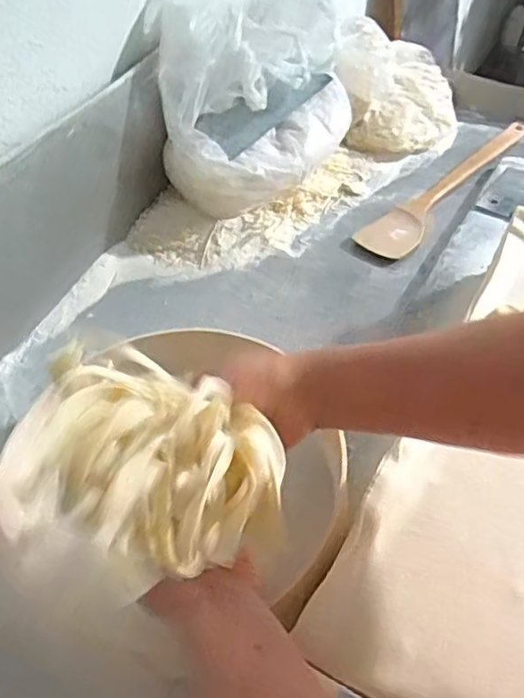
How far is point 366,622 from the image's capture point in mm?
397

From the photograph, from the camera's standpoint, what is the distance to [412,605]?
40.4cm

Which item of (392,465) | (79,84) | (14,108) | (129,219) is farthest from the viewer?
(129,219)

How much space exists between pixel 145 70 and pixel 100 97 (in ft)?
0.225

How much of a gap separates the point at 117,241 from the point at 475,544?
570mm

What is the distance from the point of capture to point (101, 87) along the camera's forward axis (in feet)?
2.228

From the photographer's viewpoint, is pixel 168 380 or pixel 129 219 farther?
pixel 129 219

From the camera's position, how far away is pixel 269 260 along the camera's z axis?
2.586 ft

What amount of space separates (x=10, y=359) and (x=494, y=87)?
83.5 cm

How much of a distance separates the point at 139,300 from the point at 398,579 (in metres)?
0.468

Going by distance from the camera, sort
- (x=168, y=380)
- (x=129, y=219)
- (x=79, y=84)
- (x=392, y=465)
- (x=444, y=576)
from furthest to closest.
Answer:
1. (x=129, y=219)
2. (x=79, y=84)
3. (x=392, y=465)
4. (x=444, y=576)
5. (x=168, y=380)

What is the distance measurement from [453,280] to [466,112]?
42.1 cm

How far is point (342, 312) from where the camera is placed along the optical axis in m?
0.730

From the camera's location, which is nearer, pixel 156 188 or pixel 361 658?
pixel 361 658

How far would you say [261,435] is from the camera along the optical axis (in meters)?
0.376

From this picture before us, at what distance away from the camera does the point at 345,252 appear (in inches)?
31.15

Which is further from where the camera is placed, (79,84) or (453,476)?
(79,84)

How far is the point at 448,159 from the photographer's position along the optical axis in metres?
0.934

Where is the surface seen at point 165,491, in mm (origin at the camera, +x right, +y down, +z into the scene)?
(-56, 83, 354)

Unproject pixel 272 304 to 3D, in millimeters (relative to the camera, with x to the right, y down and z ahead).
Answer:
(13, -54, 742)

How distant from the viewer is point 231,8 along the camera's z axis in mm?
712

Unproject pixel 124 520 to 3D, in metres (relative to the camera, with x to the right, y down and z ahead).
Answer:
(-0.076, 0.095, 0.334)
